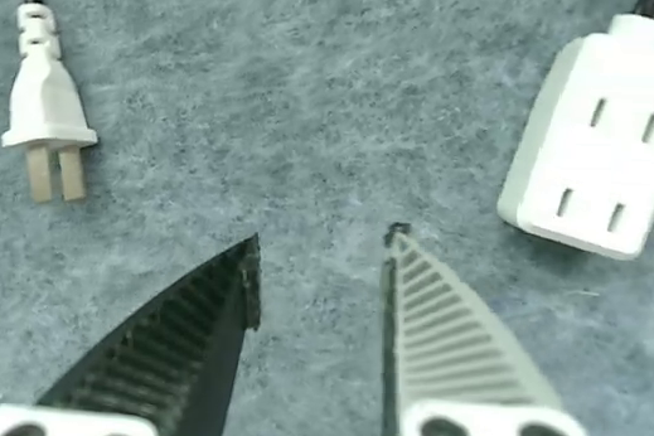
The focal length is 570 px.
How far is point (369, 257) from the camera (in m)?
0.157
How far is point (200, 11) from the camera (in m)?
0.155
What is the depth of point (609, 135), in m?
0.129
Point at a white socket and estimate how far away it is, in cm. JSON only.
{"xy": [600, 153], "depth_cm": 12.9}
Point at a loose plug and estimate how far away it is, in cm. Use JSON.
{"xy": [45, 110], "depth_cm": 14.4}
